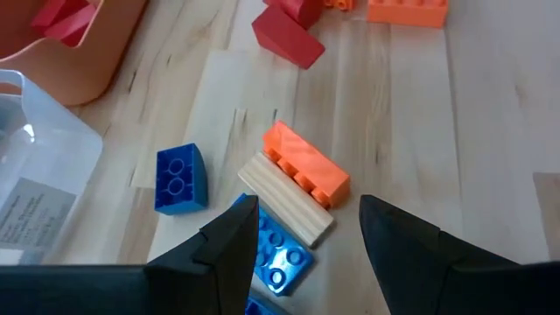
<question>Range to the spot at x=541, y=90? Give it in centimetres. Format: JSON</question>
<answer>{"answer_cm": 20.3}</answer>
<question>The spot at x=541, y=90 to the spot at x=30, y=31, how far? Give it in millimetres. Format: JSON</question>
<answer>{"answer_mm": 517}</answer>
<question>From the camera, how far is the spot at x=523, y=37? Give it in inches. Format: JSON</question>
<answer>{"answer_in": 8.7}</answer>
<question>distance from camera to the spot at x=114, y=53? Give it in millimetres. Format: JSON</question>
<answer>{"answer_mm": 297}</answer>
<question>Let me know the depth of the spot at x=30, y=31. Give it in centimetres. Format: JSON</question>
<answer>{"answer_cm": 33.6}</answer>
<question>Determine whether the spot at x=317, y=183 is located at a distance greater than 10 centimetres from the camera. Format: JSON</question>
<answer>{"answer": true}</answer>
